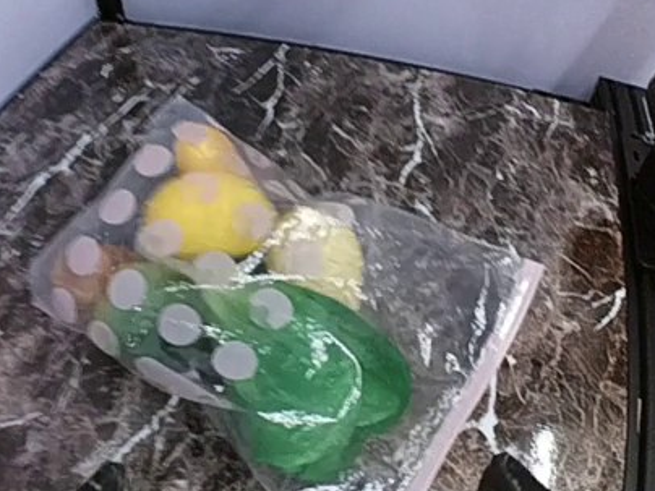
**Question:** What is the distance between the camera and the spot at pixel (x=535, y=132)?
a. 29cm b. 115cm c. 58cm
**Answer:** c. 58cm

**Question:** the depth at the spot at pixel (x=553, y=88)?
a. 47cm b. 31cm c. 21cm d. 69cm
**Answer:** d. 69cm

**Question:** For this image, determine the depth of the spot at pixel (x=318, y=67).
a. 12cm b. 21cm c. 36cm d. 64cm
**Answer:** d. 64cm

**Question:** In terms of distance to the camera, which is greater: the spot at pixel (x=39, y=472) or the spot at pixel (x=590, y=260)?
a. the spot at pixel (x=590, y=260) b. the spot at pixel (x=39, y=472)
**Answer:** a. the spot at pixel (x=590, y=260)

